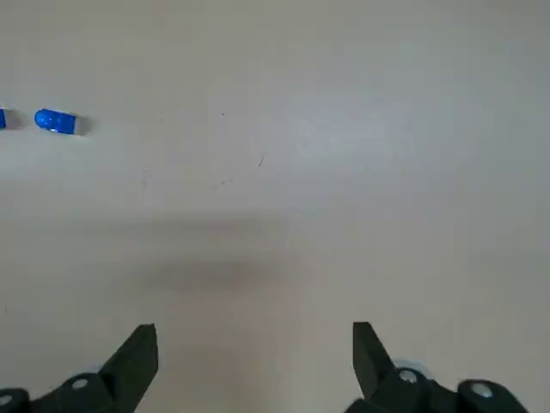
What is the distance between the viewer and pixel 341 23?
52.8cm

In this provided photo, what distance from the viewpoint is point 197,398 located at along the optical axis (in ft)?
1.969

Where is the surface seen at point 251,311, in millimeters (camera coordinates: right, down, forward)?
(-43, 180, 583)

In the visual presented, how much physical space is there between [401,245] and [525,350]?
0.957 feet

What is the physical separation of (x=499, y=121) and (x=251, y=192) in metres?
0.424

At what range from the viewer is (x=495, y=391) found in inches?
3.43

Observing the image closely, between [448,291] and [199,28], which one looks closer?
[199,28]

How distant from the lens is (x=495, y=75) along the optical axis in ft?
1.745

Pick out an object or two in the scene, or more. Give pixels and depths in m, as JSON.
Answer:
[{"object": "blue block", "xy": [57, 120], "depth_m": 0.494}]

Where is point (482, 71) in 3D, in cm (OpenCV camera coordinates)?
(33.3, -21.9, 53.2)

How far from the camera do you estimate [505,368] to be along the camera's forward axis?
0.585 metres

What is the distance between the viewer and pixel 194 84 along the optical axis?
54.2 cm

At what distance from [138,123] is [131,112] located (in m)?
0.021

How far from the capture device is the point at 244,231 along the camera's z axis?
56.9cm

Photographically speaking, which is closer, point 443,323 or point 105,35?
point 105,35

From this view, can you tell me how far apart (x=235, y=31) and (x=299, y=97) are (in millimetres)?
148

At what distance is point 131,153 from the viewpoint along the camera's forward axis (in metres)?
0.557
